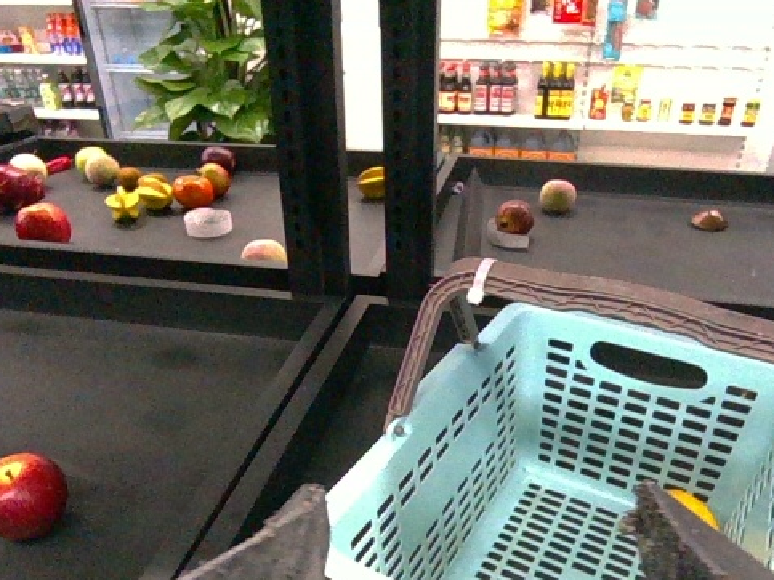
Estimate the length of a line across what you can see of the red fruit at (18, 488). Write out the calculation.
Physical span ≈ 8.3 cm
Endpoints: (18, 454), (18, 540)
Span in pixels = 540 − 454 = 86 px
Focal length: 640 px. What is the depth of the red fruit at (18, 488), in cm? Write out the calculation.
Depth = focal length × physical span ÷ span in pixels = 640 × 8.3 ÷ 86 = 61.8 cm
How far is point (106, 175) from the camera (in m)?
1.598
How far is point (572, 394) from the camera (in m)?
0.639
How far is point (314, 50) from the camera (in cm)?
78.6
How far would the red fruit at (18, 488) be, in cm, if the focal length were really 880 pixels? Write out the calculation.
Depth = focal length × physical span ÷ span in pixels = 880 × 8.3 ÷ 86 = 84.9 cm
